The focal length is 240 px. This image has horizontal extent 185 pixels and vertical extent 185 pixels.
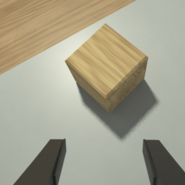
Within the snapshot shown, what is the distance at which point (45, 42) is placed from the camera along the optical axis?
0.209 metres

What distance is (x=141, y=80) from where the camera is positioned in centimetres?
18.3

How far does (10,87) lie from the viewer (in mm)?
198

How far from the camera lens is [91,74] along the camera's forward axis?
0.496ft

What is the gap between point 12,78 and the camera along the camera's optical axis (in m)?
0.200

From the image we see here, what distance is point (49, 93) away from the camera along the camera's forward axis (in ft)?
0.630

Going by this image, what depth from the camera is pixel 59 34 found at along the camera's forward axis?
0.211 meters

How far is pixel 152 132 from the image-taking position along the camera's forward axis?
0.172 metres

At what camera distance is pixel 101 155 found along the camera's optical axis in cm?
17.1

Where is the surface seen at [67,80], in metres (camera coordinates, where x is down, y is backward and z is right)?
(-0.010, -0.194, -0.020)
